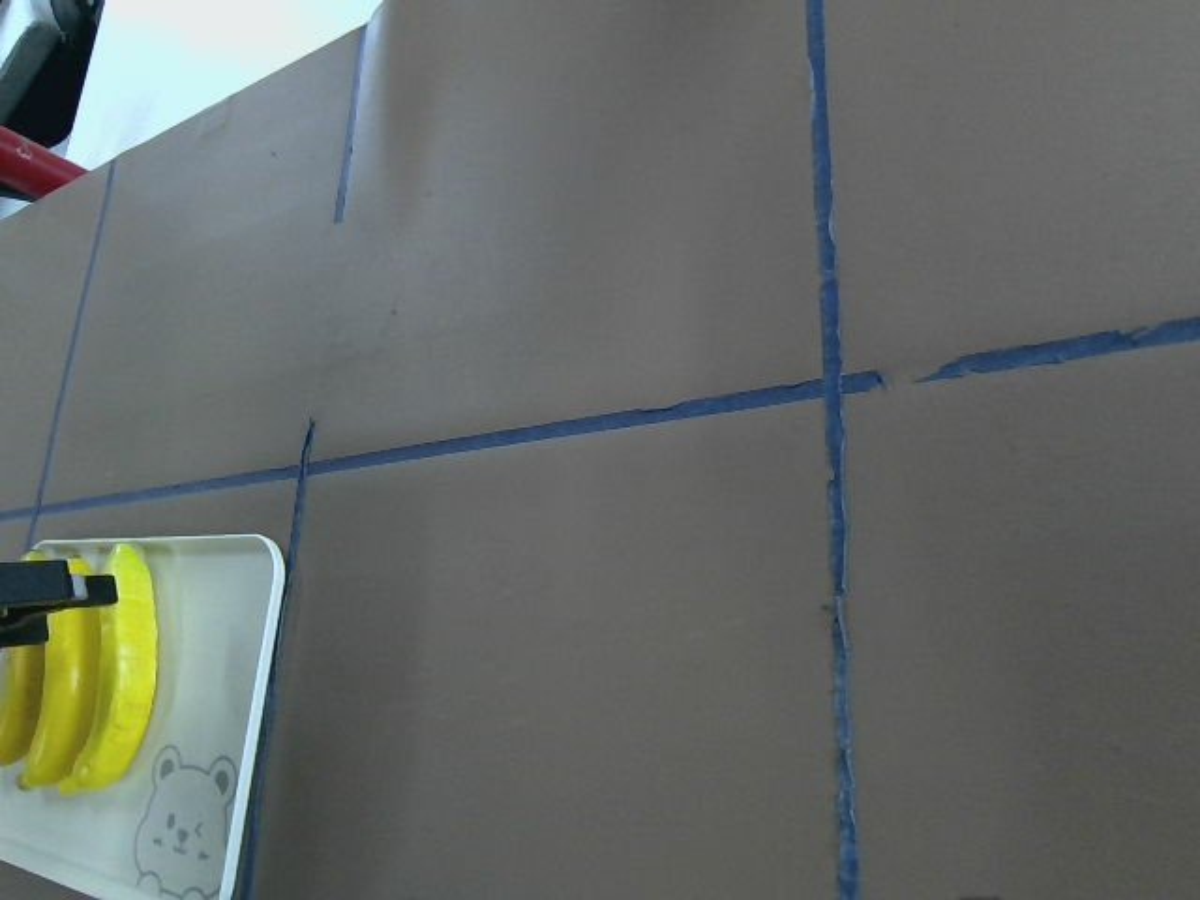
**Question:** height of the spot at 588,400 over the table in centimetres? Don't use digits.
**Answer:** Zero centimetres.

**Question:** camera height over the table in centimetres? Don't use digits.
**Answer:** Forty centimetres.

